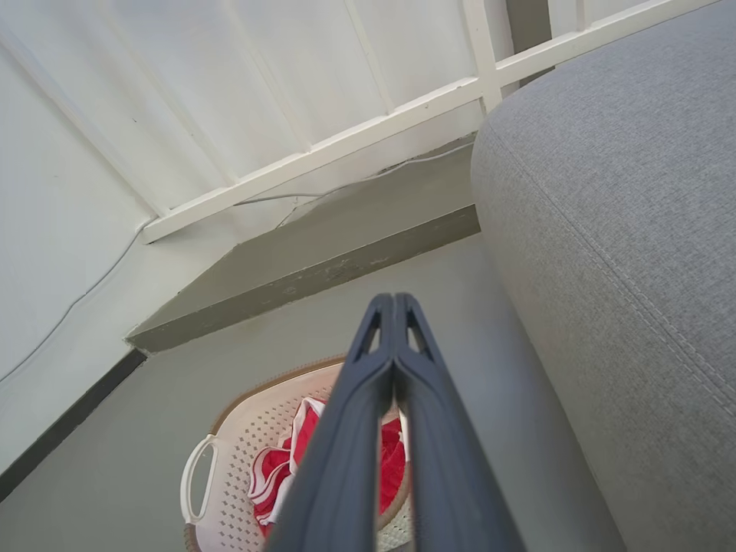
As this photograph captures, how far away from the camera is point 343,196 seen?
3.392 feet

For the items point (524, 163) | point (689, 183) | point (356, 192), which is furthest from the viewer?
point (356, 192)

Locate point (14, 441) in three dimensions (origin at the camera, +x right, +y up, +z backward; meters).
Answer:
(-0.804, -0.378, -0.843)

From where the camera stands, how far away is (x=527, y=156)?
35.1 cm

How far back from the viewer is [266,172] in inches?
33.21

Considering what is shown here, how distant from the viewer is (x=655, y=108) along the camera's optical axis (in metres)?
0.275

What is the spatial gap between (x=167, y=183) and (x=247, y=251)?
252mm

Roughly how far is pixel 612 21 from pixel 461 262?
0.534 metres

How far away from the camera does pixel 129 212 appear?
0.894m

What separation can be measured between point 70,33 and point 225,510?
3.048ft

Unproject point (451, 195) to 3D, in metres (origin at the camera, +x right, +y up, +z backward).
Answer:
(0.183, 0.174, -0.813)

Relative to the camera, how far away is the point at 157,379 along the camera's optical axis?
0.914m

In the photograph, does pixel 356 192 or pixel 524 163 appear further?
pixel 356 192

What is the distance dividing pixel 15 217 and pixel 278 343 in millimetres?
589

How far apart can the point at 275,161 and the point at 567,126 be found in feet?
2.342

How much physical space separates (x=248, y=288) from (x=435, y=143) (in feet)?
1.987

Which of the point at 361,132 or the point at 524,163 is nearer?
the point at 524,163

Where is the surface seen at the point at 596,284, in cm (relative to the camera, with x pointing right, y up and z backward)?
(14.7, -0.6, -23.7)

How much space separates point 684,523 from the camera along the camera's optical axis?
0.614 feet

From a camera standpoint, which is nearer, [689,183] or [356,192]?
[689,183]

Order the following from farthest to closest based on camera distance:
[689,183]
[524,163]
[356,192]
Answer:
[356,192], [524,163], [689,183]

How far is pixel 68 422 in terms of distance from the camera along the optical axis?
904 millimetres

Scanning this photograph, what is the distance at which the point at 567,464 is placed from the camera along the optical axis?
0.425 meters
